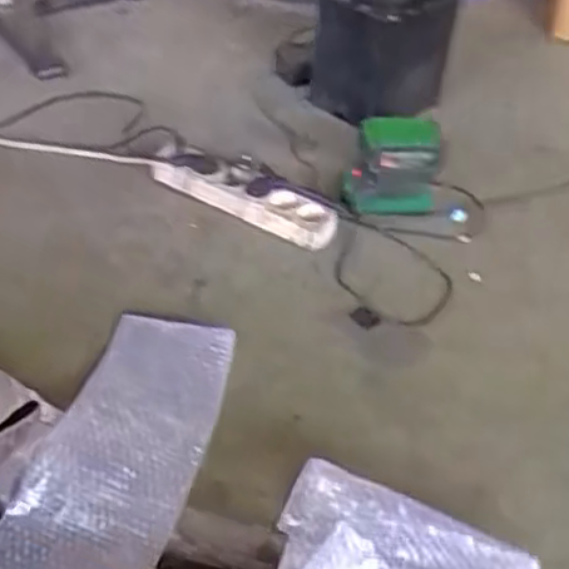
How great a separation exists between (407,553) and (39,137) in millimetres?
914

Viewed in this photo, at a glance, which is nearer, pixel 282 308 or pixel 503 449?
pixel 503 449

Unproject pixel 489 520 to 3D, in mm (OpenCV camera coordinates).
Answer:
(205, 236, 817)

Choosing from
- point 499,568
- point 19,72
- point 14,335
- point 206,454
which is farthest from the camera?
point 19,72

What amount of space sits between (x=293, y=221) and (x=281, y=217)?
0.71 inches

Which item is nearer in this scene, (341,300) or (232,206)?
(341,300)

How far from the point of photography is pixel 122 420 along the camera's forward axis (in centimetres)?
83.4

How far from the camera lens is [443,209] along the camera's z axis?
117.4cm

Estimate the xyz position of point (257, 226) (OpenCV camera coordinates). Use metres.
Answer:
(-0.037, -0.080, 1.115)

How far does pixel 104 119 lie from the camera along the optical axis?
1.317m

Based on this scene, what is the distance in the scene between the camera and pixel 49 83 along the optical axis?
4.550 feet

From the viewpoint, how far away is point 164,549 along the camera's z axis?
2.497 feet

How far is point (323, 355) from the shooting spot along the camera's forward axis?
947 millimetres

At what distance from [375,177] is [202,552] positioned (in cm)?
56.3

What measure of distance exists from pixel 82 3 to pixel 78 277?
81.7cm

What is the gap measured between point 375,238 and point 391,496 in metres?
0.439

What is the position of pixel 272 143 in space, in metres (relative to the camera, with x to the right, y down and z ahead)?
(-0.019, -0.223, 1.297)

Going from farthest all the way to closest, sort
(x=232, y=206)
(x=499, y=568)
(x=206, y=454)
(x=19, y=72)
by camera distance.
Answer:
(x=19, y=72), (x=232, y=206), (x=206, y=454), (x=499, y=568)

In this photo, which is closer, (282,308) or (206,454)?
(206,454)

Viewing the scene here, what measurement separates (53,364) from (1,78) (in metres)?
0.750

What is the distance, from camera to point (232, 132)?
1382 mm

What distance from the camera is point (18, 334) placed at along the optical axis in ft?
3.093

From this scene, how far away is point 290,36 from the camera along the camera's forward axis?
153.6cm
